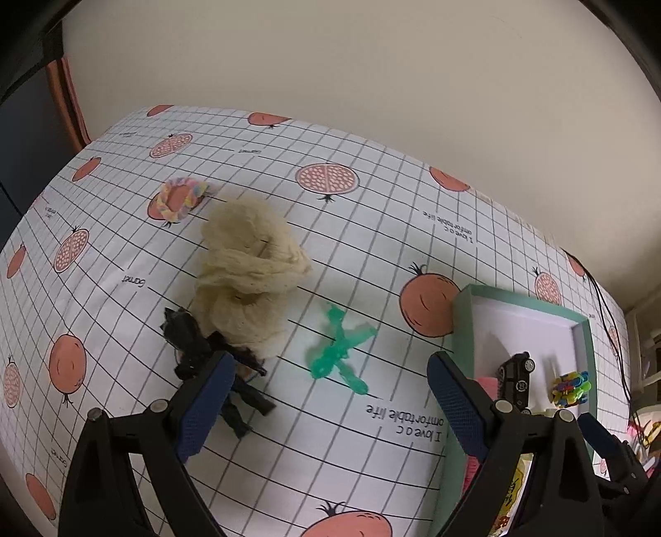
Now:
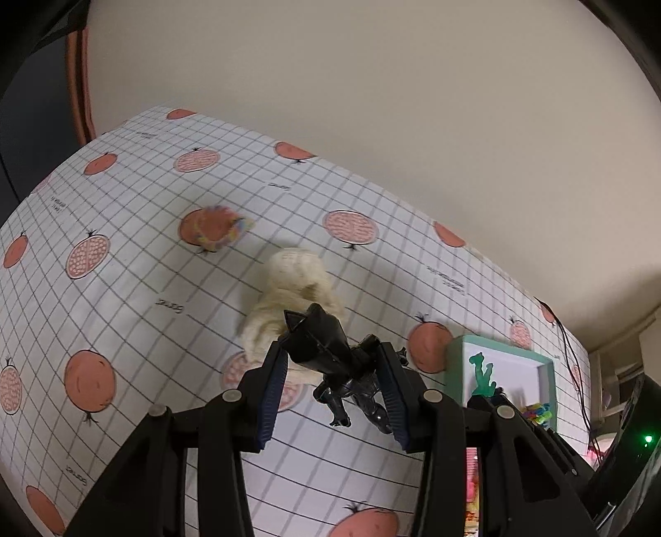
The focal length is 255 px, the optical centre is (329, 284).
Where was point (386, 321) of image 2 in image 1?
[370, 274]
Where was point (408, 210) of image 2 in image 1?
[397, 156]
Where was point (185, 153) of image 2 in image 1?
[160, 141]
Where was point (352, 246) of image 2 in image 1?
[328, 196]
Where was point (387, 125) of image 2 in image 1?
[360, 74]
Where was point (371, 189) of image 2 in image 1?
[352, 141]
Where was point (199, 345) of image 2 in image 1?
[156, 316]
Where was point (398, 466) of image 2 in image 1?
[389, 459]
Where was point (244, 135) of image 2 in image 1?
[218, 114]
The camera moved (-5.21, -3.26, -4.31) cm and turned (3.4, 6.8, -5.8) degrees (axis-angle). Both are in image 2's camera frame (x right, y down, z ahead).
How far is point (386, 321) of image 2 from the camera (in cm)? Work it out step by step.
In image 1: (370, 274)
Lens distortion: small
Corrected for the turn = (370, 274) rotated by (-3.4, -6.8, 5.8) degrees = (339, 292)
Parallax in x = 339 - 386 = -47 px
Pixels from centre = 339 - 329 = 10 px
Depth = (focal length * move right - pixels from centre * move ahead) / parallax = (255 * (-5.21) - 10 * (-4.31)) / (-47) = (-1328.55 - (-43.1)) / (-47) = -1285.45 / (-47) = 27.4 cm
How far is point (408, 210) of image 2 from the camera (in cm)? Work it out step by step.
In image 1: (397, 156)
Lens distortion: too large to triangulate
Depth by eye ~ 37.7 cm
